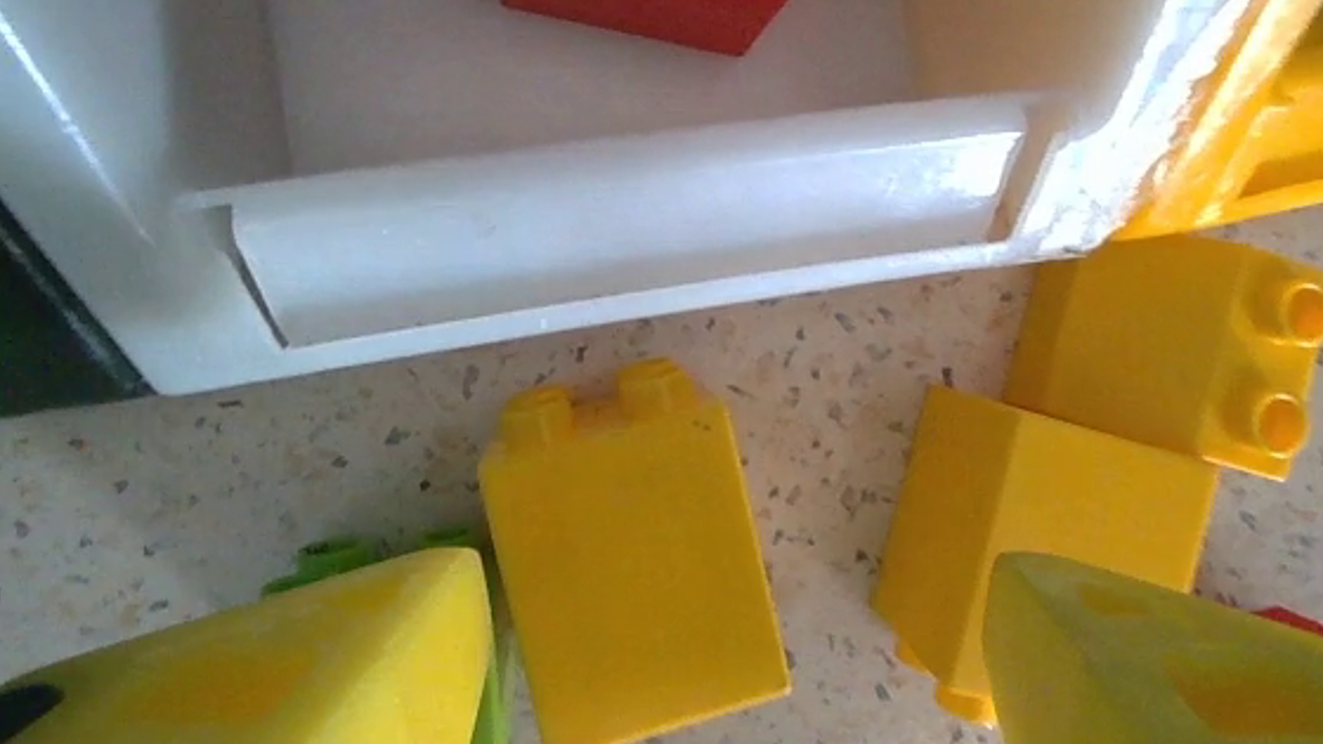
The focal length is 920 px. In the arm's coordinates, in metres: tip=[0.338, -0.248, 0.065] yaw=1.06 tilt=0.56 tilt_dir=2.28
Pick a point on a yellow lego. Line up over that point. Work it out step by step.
Yellow lego: at (629, 558)
Going straight down, the gripper lands at: (700, 544)
Gap right in the picture ≈ -0.008 m
Gap up in the picture ≈ -0.001 m
Picture right, in the arm's axes = (cos(yaw), sin(yaw)) = (cos(1.06), sin(1.06)) = (0.489, 0.872)
Picture up, in the arm's axes = (-sin(yaw), cos(yaw)) = (-0.872, 0.489)
Move = gap right × picture right + gap up × picture up = -0.008 × (0.489, 0.872) + (-0.001) × (-0.872, 0.489) = (-0.003, -0.007) m
New position = tip + move = (0.338, -0.248) + (-0.003, -0.007) = (0.335, -0.255) m
Length of the move = √((-0.003)² + (-0.007)²) = 0.008 m
Lined up before moving (within 0.02 m)? 0.008 < 0.02, so yes
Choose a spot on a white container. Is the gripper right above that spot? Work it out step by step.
White container: at (629, 204)
Going straight down, the gripper lands at: (700, 544)
Gap right in the picture ≈ -0.010 m
Gap up in the picture ≈ 0.042 m
Picture right, in the arm's axes = (cos(yaw), sin(yaw)) = (cos(1.06), sin(1.06)) = (0.489, 0.872)
Picture up, in the arm's axes = (-sin(yaw), cos(yaw)) = (-0.872, 0.489)
Move = gap right × picture right + gap up × picture up = -0.010 × (0.489, 0.872) + 0.042 × (-0.872, 0.489) = (-0.042, 0.012) m
New position = tip + move = (0.338, -0.248) + (-0.042, 0.012) = (0.296, -0.236) m
Length of the move = √((-0.042)² + 0.012²) = 0.044 m
Lined up (within 0.02 m)? 0.044 ≥ 0.02, so no
